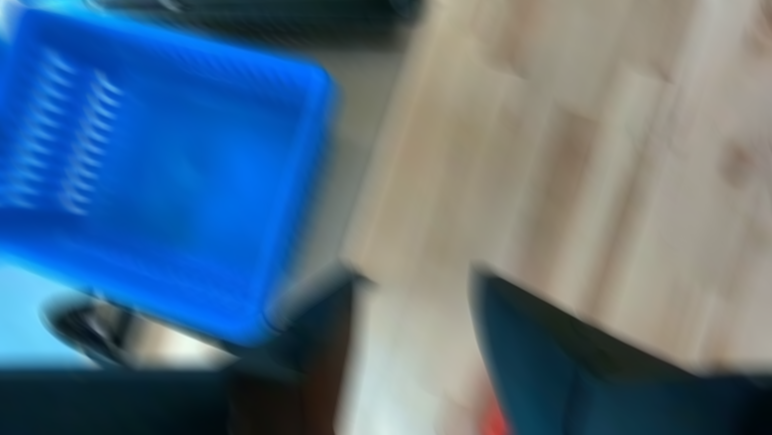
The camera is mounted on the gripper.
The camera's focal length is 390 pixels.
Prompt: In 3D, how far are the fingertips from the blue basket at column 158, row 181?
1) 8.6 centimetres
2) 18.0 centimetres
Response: 2) 18.0 centimetres

